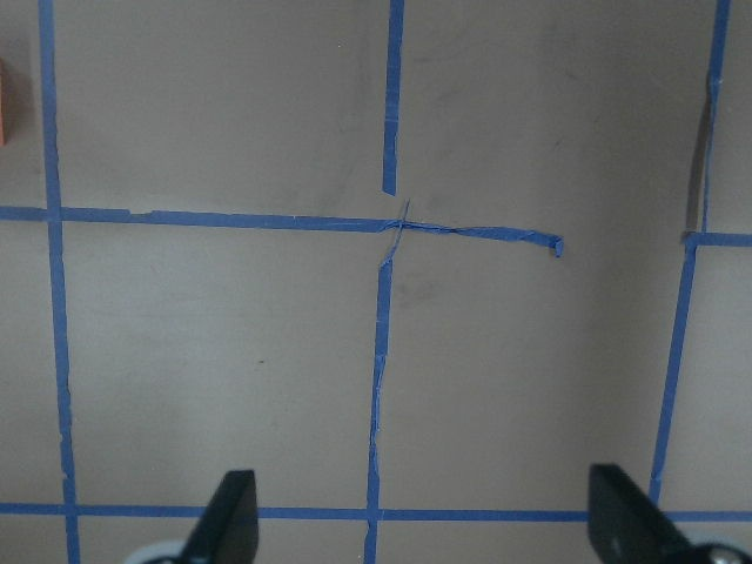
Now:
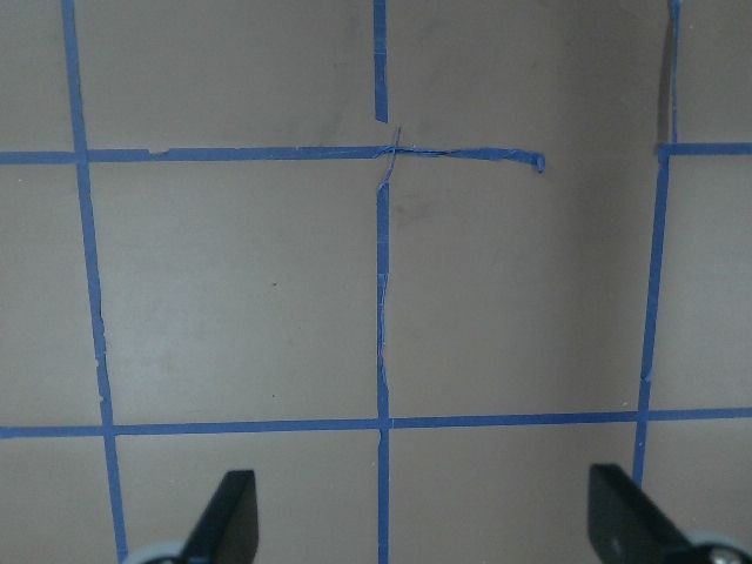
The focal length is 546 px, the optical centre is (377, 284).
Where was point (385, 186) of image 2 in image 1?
[389, 262]
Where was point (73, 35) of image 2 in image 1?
[51, 82]
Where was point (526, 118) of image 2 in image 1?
[546, 197]
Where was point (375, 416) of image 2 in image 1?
[364, 506]
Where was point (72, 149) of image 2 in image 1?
[44, 206]
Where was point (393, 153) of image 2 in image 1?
[399, 228]
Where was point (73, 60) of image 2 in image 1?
[50, 109]
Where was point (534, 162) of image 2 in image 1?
[551, 245]
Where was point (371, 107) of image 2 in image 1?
[378, 177]
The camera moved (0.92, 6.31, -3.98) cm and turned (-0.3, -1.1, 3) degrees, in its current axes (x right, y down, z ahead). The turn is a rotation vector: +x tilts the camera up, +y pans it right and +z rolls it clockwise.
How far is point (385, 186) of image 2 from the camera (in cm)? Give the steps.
Match in image 1: (389, 262)
Lens distortion: small
With the camera's turn undone = (389, 262) rotated by (0.3, 1.1, -3) degrees = (398, 258)
Shift in y = 258 − 186 = 72 px
Pixels from centre = 258 − 284 = -26 px
Depth = (focal length × move down − pixels from centre × move ahead) ÷ shift = (546 × 6.31 − (-26) × (-3.98)) ÷ 72 = (3445.26 − 103.48) ÷ 72 = 3341.78 ÷ 72 = 46.4 cm
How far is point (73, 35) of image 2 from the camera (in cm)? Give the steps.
Match in image 1: (51, 82)
Lens distortion: small
With the camera's turn undone = (51, 82) rotated by (0.3, 1.1, -3) degrees = (54, 98)
Shift in y = 98 − 35 = 63 px
Pixels from centre = 98 − 284 = -186 px
Depth = (focal length × move down − pixels from centre × move ahead) ÷ shift = (546 × 6.31 − (-186) × (-3.98)) ÷ 63 = (3445.26 − 740.28) ÷ 63 = 2704.98 ÷ 63 = 42.9 cm
